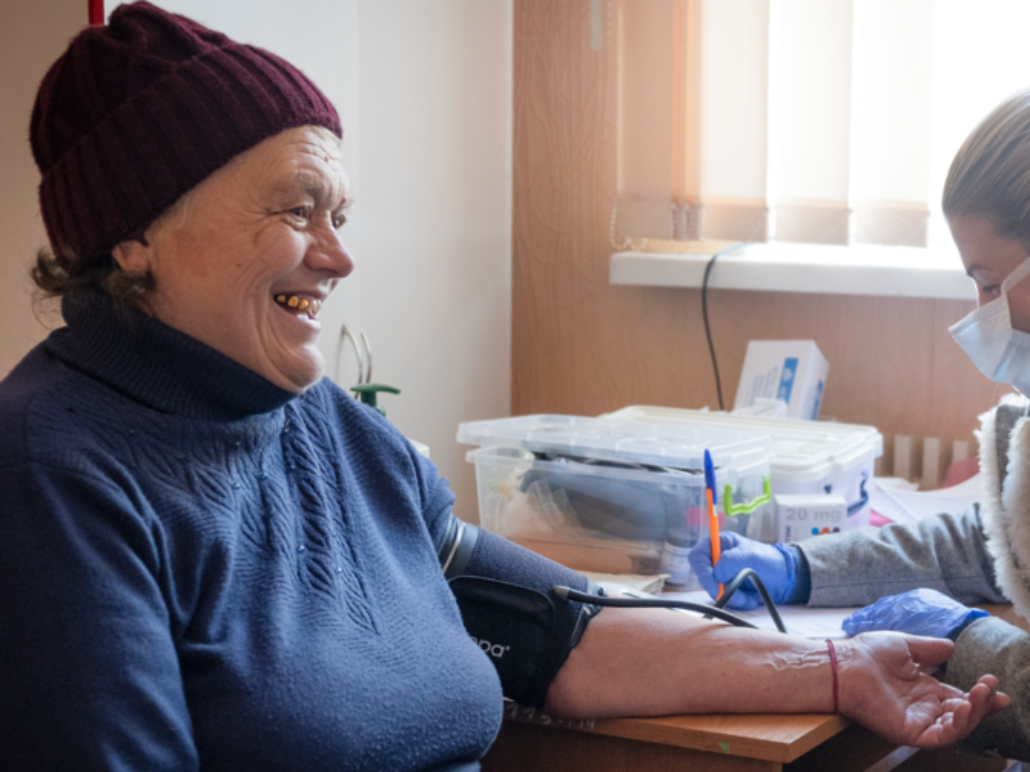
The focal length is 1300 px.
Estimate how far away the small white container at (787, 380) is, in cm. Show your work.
Opposite edges: (740, 377), (827, 377)
True size ≈ 16.1 cm
Size in pixels = 827 - 740 = 87 px
Distance from the camera = focal length × true size / size in pixels = 1300 × 16.1 / 87 = 240.6 cm
